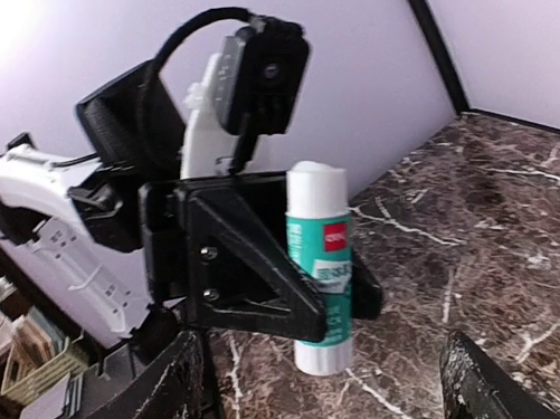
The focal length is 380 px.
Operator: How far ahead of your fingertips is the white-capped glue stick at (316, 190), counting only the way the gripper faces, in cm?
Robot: 5.4 cm.
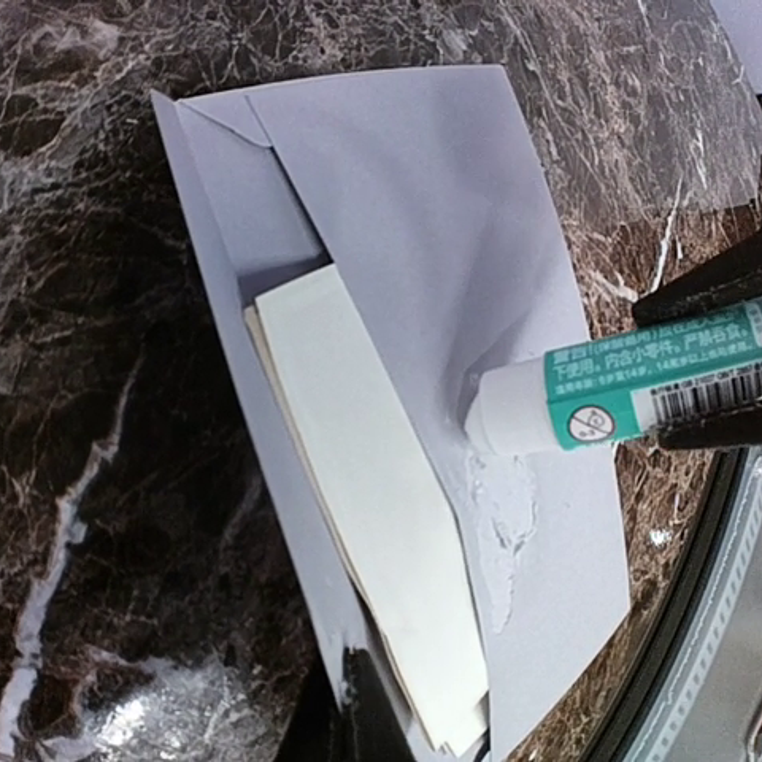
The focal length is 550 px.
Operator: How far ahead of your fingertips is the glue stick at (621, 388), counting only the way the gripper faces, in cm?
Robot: 2.6 cm.
